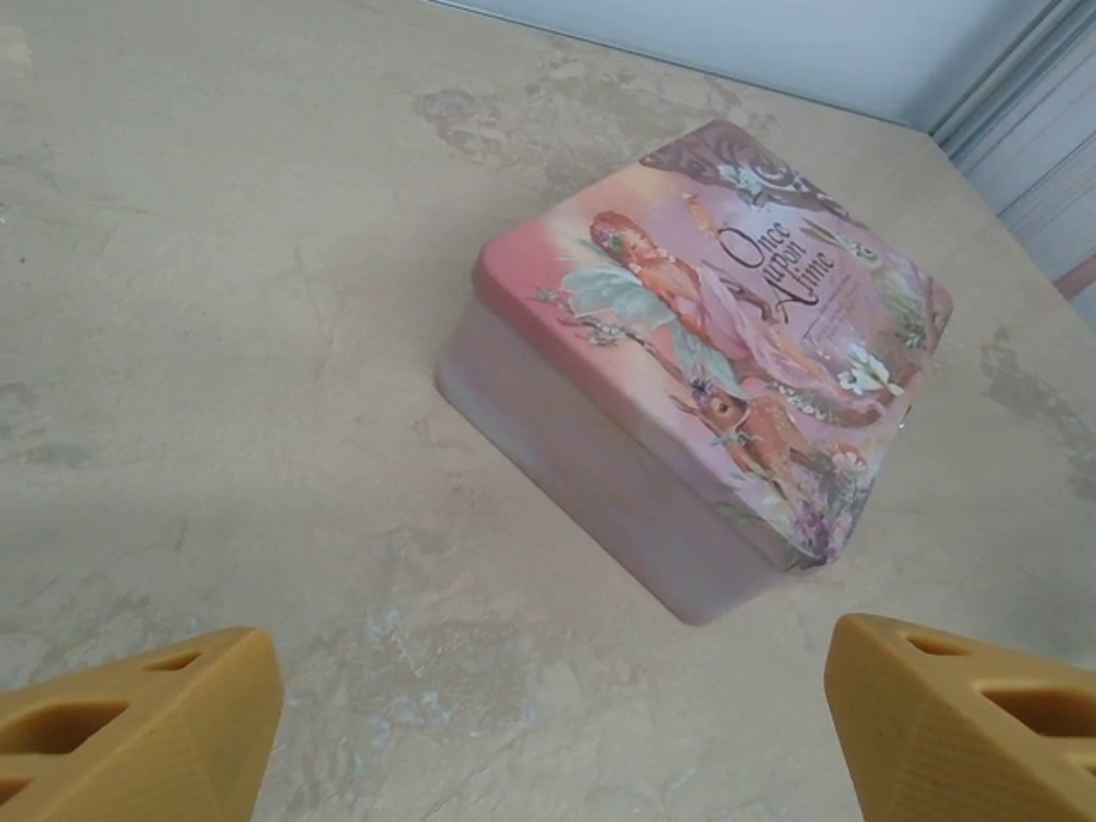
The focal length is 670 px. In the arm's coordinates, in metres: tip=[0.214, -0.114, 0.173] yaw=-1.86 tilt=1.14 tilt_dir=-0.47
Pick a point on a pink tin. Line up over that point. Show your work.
Pink tin: pixel (694, 350)
Where the gripper would land: (367, 806)
Offset right in the picture ~ 0.092 m
Offset up in the picture ~ 0.156 m
Picture right, in the arm's axes = (cos(yaw), sin(yaw)) = (cos(-1.86), sin(-1.86)) = (-0.285, -0.958)
Picture up, in the arm's axes = (-sin(yaw), cos(yaw)) = (0.958, -0.285)
Move = offset right * picture right + offset up * picture up = 0.092 * (-0.285, -0.958) + 0.156 * (0.958, -0.285) = (0.123, -0.133) m
New position = tip + move = (0.214, -0.114) + (0.123, -0.133) = (0.337, -0.247) m
Distance to move = sqrt(0.123**2 + (-0.133)**2) = 0.181 m
Lined up before the move (within 0.02 m)? 0.181 >= 0.02, so no
